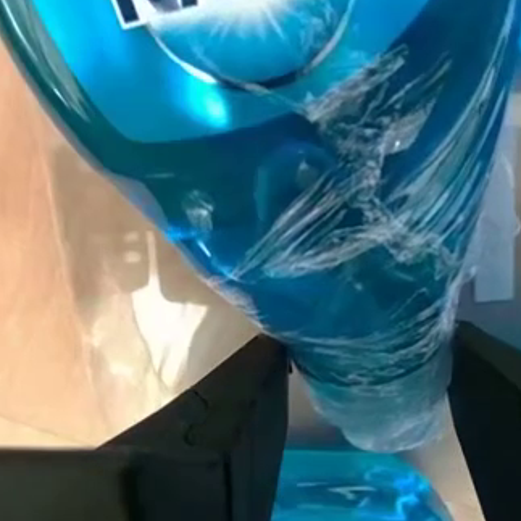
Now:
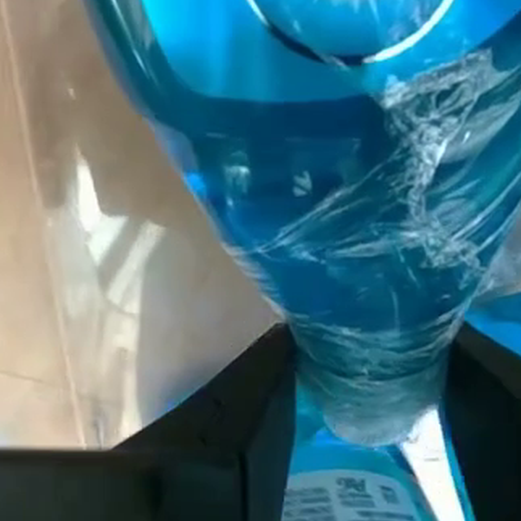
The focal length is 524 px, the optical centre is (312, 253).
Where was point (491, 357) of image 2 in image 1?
on the gripper
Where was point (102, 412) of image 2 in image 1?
out of view
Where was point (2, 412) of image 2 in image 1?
out of view
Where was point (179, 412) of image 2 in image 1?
on the gripper
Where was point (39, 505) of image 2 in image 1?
on the gripper
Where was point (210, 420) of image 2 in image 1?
on the gripper
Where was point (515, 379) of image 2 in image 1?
on the gripper
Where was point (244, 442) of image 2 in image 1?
on the gripper
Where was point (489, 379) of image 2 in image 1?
on the gripper
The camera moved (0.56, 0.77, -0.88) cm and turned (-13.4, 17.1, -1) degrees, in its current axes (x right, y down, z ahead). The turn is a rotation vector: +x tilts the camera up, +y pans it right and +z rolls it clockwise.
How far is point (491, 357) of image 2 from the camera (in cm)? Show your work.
Same point in image 1: it moves with the camera, so can't triangulate
Depth by eye ~ 8.6 cm
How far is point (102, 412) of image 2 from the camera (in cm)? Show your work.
Same point in image 1: out of view, so can't triangulate
Depth by eye ~ 13.8 cm
